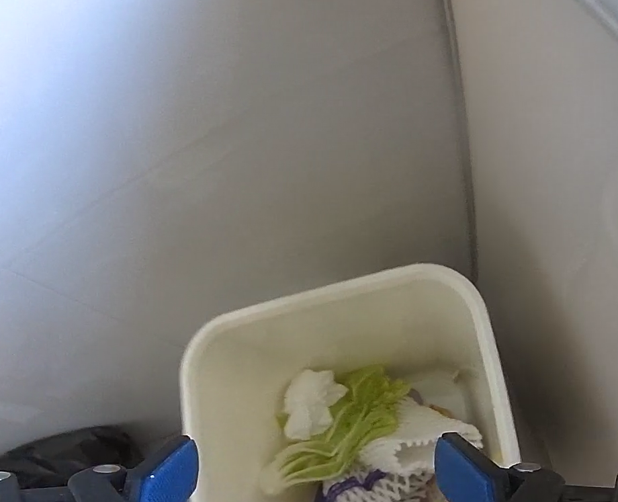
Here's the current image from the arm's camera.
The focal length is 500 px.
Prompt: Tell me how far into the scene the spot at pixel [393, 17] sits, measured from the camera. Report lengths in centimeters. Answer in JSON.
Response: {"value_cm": 28.2}

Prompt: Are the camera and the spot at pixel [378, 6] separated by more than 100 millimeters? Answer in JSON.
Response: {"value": true}

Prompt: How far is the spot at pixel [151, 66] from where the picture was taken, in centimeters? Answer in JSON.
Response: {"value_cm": 26.8}

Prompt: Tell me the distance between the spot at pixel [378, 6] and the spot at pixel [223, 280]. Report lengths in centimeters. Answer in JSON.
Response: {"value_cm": 29.7}

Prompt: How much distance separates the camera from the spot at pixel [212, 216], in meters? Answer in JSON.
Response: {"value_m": 0.401}

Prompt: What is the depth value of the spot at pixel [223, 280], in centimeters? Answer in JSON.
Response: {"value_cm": 48.0}

